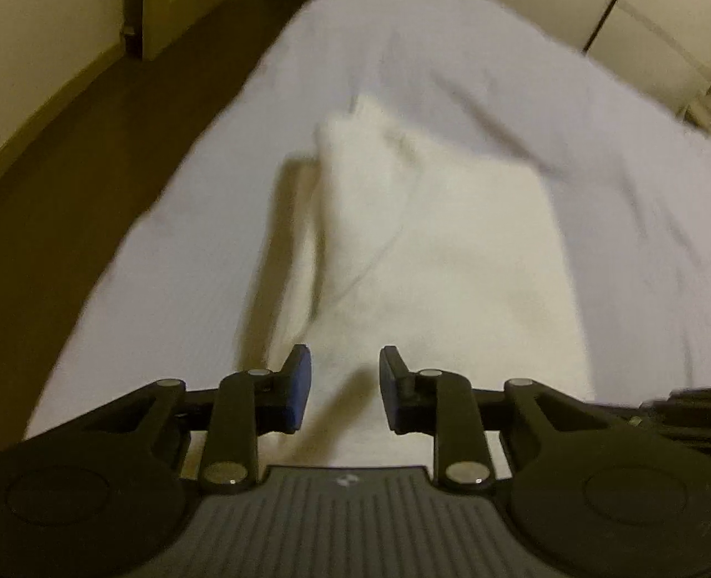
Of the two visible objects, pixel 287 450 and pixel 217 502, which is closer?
pixel 217 502

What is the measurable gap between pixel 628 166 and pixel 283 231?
0.53m

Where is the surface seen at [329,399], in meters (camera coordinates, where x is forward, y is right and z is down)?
(0.177, -0.011, 0.048)

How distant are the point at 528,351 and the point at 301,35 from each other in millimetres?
410

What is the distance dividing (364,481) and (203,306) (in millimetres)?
175

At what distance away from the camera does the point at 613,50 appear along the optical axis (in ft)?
5.03

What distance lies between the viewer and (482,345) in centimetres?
21.6

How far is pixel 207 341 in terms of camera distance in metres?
0.21

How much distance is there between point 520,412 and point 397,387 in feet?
0.12

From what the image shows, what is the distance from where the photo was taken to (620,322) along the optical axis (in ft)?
1.06

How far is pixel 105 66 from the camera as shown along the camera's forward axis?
1018mm

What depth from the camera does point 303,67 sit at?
0.37 meters

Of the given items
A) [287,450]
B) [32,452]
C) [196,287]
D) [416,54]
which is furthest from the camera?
[416,54]

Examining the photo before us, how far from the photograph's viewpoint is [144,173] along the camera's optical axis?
3.072 ft

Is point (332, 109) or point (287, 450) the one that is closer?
point (287, 450)

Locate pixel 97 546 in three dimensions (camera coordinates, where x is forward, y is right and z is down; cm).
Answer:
(4.1, -3.5, 3.7)

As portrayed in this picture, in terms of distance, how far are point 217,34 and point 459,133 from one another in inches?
55.38

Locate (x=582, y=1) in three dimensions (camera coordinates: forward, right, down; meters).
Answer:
(1.380, 1.083, -1.324)

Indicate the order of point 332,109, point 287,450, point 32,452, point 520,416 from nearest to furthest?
1. point 32,452
2. point 520,416
3. point 287,450
4. point 332,109

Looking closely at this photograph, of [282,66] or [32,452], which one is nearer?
[32,452]

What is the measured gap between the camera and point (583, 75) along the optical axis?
0.68 meters

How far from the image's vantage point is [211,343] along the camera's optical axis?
0.677 feet

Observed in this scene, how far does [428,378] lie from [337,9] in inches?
21.96
